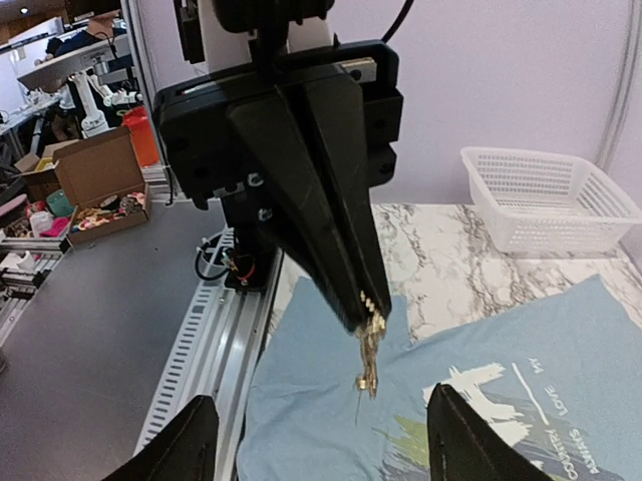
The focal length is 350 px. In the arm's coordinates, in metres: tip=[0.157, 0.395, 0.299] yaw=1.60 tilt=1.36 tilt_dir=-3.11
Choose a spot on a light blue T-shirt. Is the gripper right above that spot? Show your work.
Light blue T-shirt: at (545, 370)
Spot straight below the gripper: below the image
Error right in the image ≈ 0.298 m
Error up in the image ≈ 0.134 m
Image right, in the arm's axes = (cos(yaw), sin(yaw)) = (cos(1.60), sin(1.60)) = (-0.029, 1.000)
Image up, in the arm's axes = (-sin(yaw), cos(yaw)) = (-1.000, -0.029)
Move = error right · image right + error up · image up = 0.298 · (-0.029, 1.000) + 0.134 · (-1.000, -0.029) = (-0.143, 0.294) m
New position = tip + move = (0.157, 0.395) + (-0.143, 0.294) = (0.014, 0.689) m
Distance to move = √((-0.143)² + 0.294²) = 0.327 m
Lined up (within 0.02 m)? 0.327 ≥ 0.02, so no
